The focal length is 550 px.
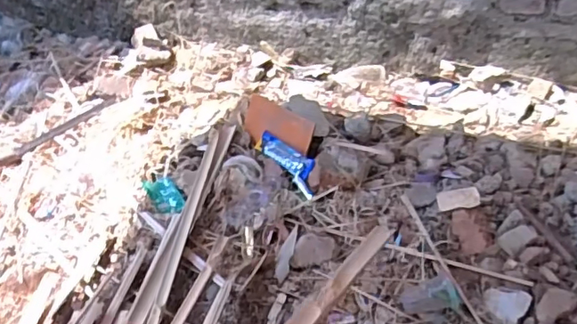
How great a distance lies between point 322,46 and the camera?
1525 mm

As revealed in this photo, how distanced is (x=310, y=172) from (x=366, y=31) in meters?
0.536

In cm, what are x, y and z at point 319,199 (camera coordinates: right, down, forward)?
(6.1, 7.6, 109.5)

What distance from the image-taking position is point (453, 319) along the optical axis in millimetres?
934

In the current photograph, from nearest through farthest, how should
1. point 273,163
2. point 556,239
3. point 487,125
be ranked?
point 556,239, point 273,163, point 487,125

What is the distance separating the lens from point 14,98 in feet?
4.780

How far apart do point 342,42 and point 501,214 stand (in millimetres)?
667

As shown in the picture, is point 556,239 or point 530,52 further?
point 530,52

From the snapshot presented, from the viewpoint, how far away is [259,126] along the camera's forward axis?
1.237 meters

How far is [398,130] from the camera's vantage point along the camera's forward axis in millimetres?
1288

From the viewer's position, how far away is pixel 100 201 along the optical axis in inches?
45.46

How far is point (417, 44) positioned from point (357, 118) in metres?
0.307

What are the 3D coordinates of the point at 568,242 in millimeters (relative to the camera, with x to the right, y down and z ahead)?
(529, 152, 1034)

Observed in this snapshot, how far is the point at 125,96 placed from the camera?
1384 mm

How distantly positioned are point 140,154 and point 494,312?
2.578ft

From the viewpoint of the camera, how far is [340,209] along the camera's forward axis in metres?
1.078

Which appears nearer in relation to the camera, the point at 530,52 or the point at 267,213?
the point at 267,213

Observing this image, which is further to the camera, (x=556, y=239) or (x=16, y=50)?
(x=16, y=50)

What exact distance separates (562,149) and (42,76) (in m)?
1.351

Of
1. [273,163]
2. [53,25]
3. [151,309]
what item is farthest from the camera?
[53,25]

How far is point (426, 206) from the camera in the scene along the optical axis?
1.078 m

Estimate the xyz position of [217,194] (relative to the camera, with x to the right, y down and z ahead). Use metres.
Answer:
(-0.144, 0.066, 1.117)

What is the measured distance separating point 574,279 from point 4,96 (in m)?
1.420
